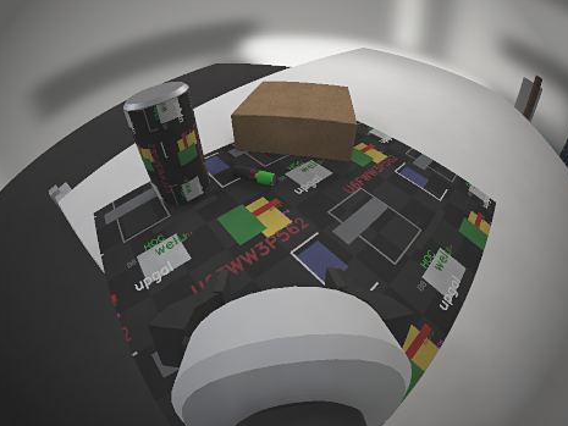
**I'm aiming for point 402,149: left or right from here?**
right

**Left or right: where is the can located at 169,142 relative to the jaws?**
left

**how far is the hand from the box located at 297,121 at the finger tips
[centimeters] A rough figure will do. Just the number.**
20

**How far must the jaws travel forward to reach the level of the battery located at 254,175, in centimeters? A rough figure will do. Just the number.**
13

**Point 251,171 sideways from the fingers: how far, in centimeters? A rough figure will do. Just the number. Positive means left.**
+2

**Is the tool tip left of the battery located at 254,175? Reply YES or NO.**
NO

